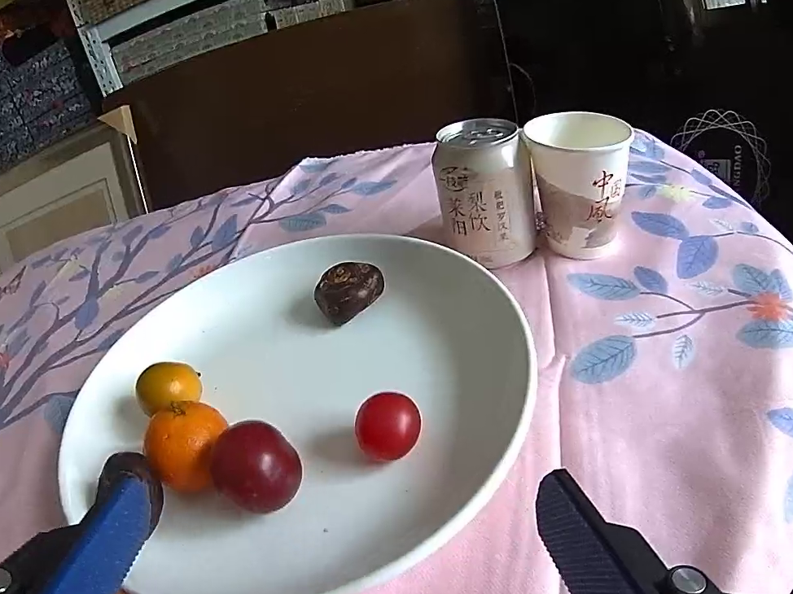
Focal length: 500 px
**Question:** If the red plum gets towed away from the middle of the image, which side goes last, left or right?
**Answer:** right

**Question:** Suppose something hits the cherry tomato at (387, 425) on the side next to the red plum. Does the cherry tomato at (387, 425) move left or right in the image?
**Answer:** right

**Question:** Is the x-value of the cherry tomato at (387, 425) larger than that of the paper cup in the image?
**Answer:** no

**Question:** Going from the top of the image toward the bottom, which do you get to later: the cherry tomato at (387, 425) or the paper cup?
**Answer:** the cherry tomato

**Question:** To crop this photo so the yellow fruit at (168, 387) stays in but the paper cup is cut off, which side should I trim from, right or left?
**Answer:** right

**Question:** If we cropped this photo down to only its left half, would the yellow fruit at (168, 387) still be in it?
**Answer:** yes

